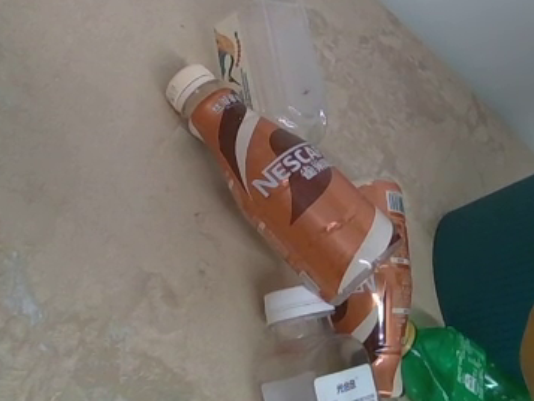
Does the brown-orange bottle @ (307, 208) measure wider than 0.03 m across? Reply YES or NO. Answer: YES
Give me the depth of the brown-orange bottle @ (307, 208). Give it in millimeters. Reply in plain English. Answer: The brown-orange bottle @ (307, 208) lies at roughly 310 mm from the camera.
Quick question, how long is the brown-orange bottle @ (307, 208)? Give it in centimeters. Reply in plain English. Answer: The true length of the brown-orange bottle @ (307, 208), not its pixel size, is 16.5 cm.
